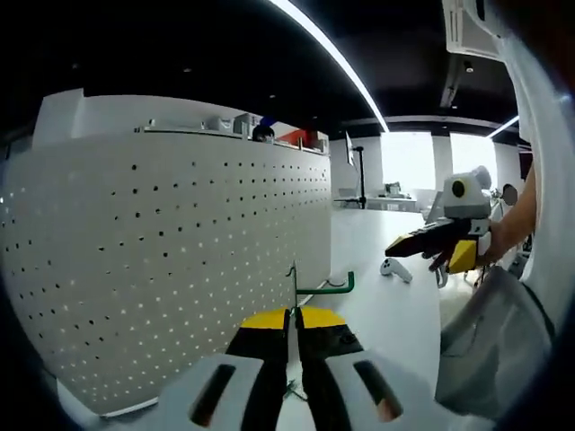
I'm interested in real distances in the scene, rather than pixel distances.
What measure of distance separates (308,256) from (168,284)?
1.091ft

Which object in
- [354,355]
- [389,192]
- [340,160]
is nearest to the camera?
[354,355]

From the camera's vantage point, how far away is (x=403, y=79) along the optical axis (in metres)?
2.234

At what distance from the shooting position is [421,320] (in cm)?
31.7

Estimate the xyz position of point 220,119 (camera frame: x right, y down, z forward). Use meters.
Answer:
(-0.973, -1.391, 2.271)

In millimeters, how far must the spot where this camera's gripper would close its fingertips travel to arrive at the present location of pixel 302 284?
339

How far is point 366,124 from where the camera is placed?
4.677 metres

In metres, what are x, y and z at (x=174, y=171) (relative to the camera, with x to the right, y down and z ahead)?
(-0.135, -0.056, 0.189)

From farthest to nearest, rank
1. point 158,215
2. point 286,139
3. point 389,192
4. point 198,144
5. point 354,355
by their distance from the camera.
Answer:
point 286,139 → point 389,192 → point 198,144 → point 158,215 → point 354,355

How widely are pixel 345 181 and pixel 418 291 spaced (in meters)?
4.943

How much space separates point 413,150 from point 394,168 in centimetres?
83.4

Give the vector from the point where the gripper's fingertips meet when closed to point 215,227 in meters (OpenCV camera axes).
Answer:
(-0.099, -0.039, 0.120)

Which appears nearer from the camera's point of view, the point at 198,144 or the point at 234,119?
the point at 198,144

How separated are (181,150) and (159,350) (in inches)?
10.51

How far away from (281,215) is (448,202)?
292 mm

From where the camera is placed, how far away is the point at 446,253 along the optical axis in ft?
0.691

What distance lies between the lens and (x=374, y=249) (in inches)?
31.59

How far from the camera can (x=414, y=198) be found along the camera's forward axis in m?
3.068

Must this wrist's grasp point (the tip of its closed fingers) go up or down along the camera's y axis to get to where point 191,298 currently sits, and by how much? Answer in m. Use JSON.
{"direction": "down", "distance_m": 0.056}

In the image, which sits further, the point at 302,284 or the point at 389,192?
the point at 389,192

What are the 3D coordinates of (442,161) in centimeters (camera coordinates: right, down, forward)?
(431.1, -164.2, 389.3)

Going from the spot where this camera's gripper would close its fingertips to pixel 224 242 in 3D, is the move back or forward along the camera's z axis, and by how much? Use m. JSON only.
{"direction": "forward", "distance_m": 0.133}

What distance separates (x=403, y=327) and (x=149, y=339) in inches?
18.35

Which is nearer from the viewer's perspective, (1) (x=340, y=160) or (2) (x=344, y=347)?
(2) (x=344, y=347)

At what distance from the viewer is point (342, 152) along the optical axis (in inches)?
198.85

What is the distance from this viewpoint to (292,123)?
4.016 meters

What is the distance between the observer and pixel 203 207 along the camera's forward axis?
227 mm
